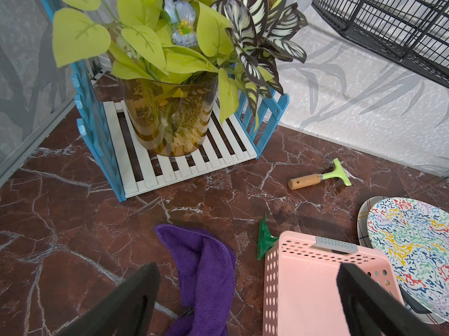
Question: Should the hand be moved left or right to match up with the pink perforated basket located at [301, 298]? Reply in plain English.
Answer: The side of the gripper that the pink perforated basket located at [301, 298] is on is the right.

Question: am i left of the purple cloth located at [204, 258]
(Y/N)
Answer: N

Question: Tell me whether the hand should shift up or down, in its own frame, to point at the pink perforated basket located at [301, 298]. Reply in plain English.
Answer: To aim directly at the pink perforated basket located at [301, 298], the end effector must shift, in its own frame, down.

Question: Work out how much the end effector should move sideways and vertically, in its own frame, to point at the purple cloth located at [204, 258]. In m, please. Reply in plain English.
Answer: To center the purple cloth located at [204, 258] on the tool axis, the gripper moves 0.065 m to the left and 0.159 m down.

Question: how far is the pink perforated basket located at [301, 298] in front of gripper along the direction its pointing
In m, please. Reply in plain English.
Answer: The pink perforated basket located at [301, 298] lies ahead of the gripper tips, along the gripper axis, by 0.133 m.

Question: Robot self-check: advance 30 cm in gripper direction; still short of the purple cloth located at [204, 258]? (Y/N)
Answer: N

